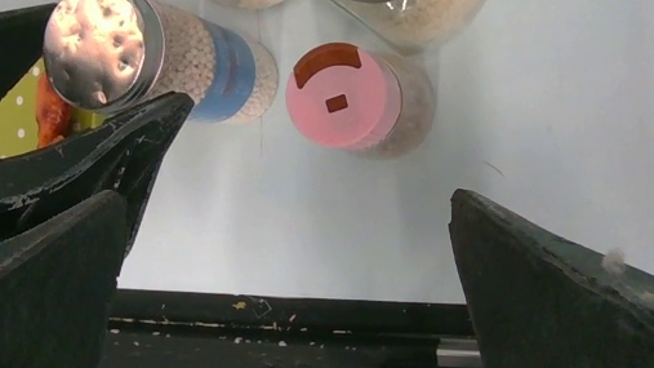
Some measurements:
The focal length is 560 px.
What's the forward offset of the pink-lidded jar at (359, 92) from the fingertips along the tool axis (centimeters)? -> 8.8cm in the pointing direction.
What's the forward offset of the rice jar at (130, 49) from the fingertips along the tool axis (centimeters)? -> Close to 9.6cm.
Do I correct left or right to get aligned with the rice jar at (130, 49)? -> That's left.
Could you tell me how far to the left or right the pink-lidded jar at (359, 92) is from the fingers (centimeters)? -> Roughly 3.1cm right.
